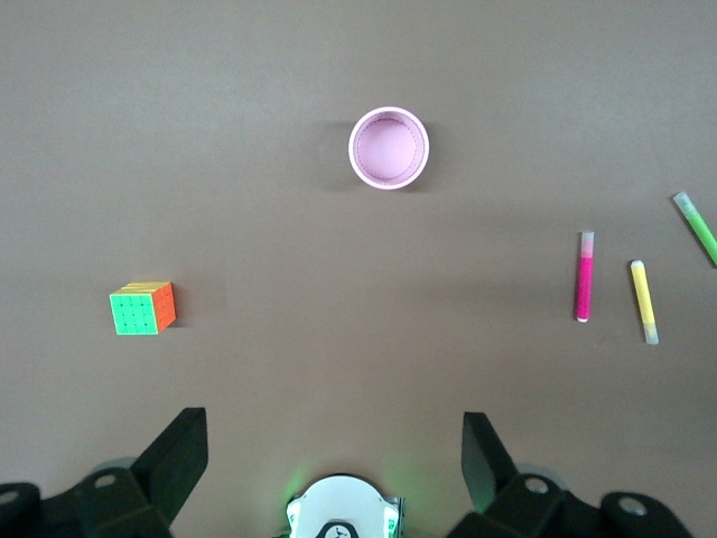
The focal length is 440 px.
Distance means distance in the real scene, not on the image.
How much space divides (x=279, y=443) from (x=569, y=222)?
559mm

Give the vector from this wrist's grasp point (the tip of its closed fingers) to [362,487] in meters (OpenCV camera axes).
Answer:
(0.012, 0.286, 0.543)

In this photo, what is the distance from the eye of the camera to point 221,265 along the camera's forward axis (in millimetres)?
629

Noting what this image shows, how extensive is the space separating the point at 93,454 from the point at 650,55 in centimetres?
101.4

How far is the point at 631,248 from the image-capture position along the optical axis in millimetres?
606

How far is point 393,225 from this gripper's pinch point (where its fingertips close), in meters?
0.46

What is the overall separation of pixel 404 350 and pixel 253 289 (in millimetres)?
243

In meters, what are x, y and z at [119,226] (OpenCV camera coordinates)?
(-0.346, -0.067, 0.617)

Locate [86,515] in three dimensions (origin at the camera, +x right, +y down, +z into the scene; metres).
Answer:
(-0.059, 0.052, 0.093)

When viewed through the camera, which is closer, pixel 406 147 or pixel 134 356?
pixel 406 147

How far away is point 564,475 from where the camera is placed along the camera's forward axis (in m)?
0.71

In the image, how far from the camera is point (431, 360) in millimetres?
660

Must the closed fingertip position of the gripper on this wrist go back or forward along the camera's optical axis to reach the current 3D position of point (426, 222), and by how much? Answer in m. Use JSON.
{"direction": "forward", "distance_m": 0.439}

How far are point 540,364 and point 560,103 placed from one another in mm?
372

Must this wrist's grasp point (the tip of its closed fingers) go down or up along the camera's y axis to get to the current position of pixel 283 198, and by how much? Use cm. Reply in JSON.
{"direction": "up", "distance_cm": 16.6}

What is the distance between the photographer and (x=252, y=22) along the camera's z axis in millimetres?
542

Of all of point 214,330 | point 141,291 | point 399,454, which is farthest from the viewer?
point 399,454

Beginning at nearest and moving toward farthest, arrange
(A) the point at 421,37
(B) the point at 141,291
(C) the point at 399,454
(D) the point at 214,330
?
1. (A) the point at 421,37
2. (B) the point at 141,291
3. (D) the point at 214,330
4. (C) the point at 399,454

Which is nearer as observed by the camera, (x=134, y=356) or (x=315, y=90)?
(x=315, y=90)

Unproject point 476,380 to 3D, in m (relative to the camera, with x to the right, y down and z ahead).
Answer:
(0.177, 0.164, 0.667)

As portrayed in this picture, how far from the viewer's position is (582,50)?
0.54 meters

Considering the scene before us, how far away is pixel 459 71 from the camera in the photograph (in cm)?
55.0

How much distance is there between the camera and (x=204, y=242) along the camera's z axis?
0.62 meters

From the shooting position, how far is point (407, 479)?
720 mm

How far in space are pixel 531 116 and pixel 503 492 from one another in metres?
0.56

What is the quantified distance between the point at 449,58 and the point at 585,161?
0.23 meters

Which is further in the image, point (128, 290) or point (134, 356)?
point (134, 356)
